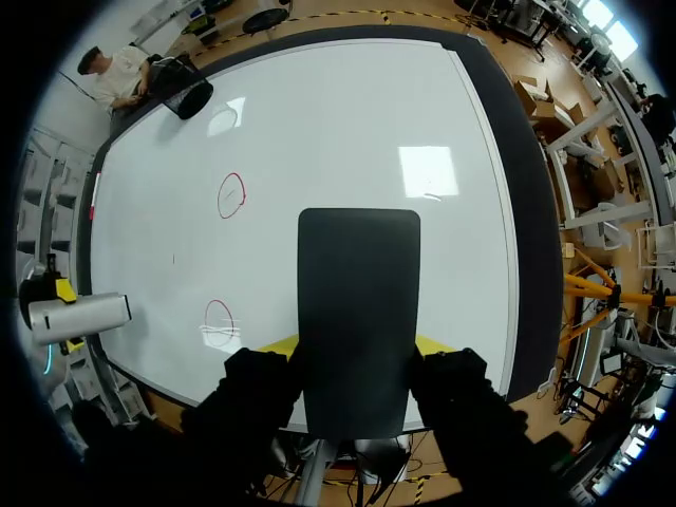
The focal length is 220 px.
The eraser at column 358, row 318 and the spot at pixel column 207, row 353: distance, in cm? No need to be exact.
27 cm

Tell me whether the spot at pixel column 325, row 73 is closer to the camera than the eraser at column 358, row 318. Return a boolean.
False

The spot at pixel column 261, row 280: less than 10 cm from camera? Return a boolean.
False

